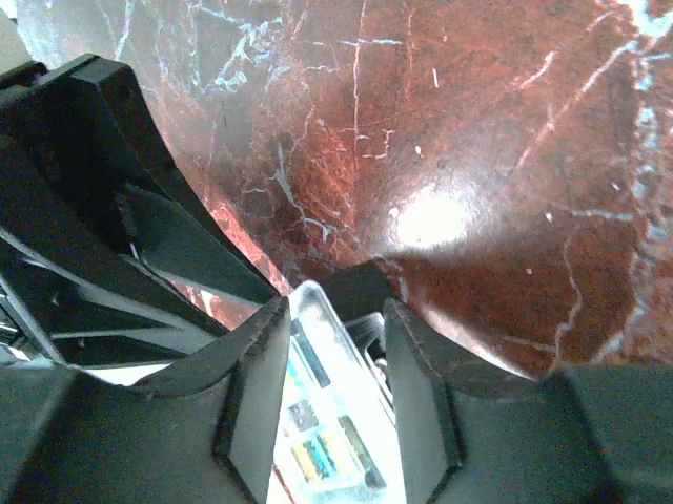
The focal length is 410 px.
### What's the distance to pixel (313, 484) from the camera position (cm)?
roughly 17.2 cm

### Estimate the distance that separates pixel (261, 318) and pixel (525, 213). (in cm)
roughly 8.3 cm

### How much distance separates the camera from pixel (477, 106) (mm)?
roughly 125 mm

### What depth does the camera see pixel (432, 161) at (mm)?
roughly 140 mm

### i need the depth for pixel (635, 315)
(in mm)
roughly 108 mm

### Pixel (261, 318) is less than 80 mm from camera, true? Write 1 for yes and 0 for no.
0

